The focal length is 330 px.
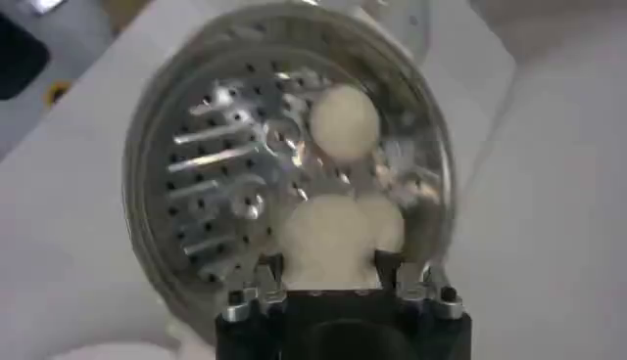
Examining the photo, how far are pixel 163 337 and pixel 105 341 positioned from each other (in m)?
0.063

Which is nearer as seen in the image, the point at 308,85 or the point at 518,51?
the point at 308,85

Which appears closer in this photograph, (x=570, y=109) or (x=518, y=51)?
(x=570, y=109)

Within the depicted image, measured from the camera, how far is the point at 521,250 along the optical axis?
47.7 cm

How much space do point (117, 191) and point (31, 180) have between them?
0.086 metres

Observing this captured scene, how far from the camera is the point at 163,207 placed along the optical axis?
27.9 centimetres

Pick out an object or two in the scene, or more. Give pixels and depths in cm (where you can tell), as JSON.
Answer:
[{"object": "held bun", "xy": [328, 240]}, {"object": "perforated tray", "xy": [216, 166], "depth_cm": 30.1}]

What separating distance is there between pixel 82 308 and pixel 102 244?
0.077 metres

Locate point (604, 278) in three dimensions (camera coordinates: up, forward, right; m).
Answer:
(-0.108, 0.379, 0.339)

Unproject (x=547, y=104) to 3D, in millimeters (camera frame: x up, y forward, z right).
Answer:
(159, 619, 443)

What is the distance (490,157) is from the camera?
0.643 metres

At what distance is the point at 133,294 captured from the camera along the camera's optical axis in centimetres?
40.1

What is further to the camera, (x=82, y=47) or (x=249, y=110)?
(x=82, y=47)

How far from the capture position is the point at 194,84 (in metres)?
0.292

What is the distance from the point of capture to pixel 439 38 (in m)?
0.625

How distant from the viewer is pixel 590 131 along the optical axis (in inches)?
20.25

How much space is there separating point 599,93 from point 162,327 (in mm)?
771

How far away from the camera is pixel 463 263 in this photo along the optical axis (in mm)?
540
